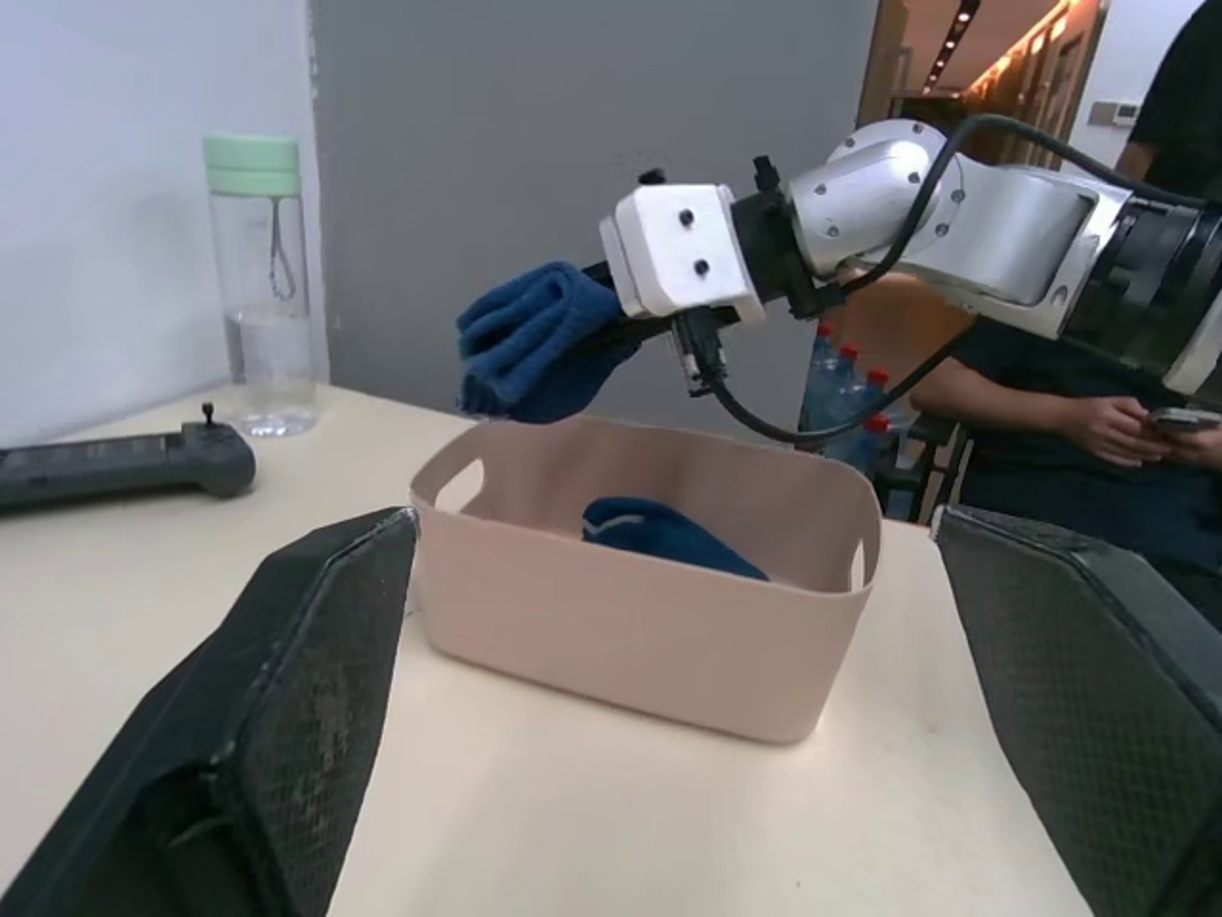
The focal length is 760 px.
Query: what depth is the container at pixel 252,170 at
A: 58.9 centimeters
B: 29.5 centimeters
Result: A: 58.9 centimeters
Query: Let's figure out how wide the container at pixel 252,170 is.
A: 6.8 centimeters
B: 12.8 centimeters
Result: A: 6.8 centimeters
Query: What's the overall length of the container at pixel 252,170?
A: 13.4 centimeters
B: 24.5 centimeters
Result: B: 24.5 centimeters
